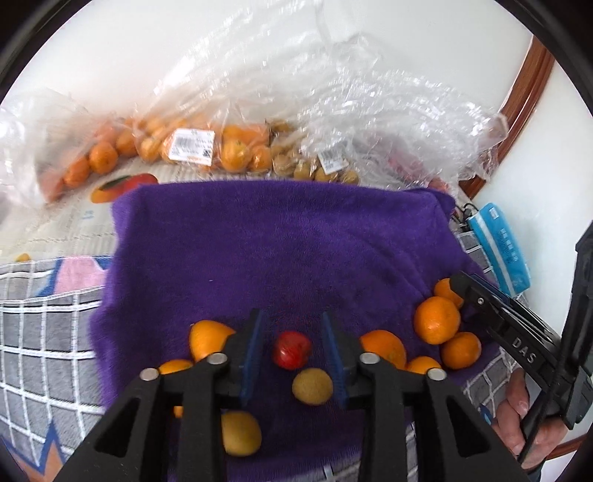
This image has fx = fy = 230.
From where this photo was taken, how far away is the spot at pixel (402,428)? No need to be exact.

about 4 centimeters

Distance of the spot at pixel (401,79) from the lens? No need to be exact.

about 16 centimeters

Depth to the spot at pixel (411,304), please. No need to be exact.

about 19 centimeters

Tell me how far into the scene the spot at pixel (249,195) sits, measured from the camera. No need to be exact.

about 18 centimeters

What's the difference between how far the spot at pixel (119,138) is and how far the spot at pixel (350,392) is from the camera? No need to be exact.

about 13 centimeters

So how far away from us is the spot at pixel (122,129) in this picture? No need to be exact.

about 19 centimeters

